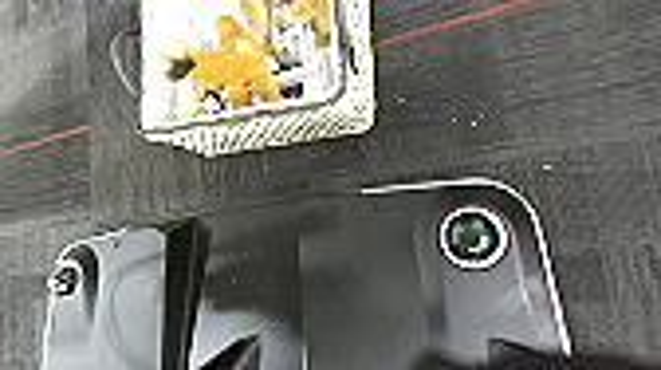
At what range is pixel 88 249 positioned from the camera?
0.501 meters

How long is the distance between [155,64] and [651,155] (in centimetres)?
80.7

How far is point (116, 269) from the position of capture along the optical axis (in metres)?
0.473

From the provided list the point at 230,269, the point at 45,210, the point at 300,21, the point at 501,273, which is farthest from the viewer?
the point at 45,210

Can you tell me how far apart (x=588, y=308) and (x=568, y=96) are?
1.041 ft

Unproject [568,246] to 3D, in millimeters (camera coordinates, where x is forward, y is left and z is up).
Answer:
(508, -369, -86)

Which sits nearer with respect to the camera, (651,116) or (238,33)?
(651,116)

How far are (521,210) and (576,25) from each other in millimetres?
414

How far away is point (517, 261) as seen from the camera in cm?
28.9

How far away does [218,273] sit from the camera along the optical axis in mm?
452

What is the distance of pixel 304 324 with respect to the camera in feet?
1.155

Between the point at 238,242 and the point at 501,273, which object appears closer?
the point at 501,273

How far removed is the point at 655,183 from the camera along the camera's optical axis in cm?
47.5

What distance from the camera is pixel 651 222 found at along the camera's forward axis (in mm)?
475

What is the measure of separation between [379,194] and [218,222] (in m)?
0.242

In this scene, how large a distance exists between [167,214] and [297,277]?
51.2 centimetres

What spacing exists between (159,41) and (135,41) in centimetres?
29.8

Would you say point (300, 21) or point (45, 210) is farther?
point (45, 210)

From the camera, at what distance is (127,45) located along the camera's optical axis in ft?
2.896

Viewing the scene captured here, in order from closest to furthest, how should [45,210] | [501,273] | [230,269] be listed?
1. [501,273]
2. [230,269]
3. [45,210]

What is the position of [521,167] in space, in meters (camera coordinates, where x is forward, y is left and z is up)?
(0.540, -0.316, 0.033)

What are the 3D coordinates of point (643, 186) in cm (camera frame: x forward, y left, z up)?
(48.0, -45.5, 0.2)

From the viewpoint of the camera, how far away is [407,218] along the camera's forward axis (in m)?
0.336
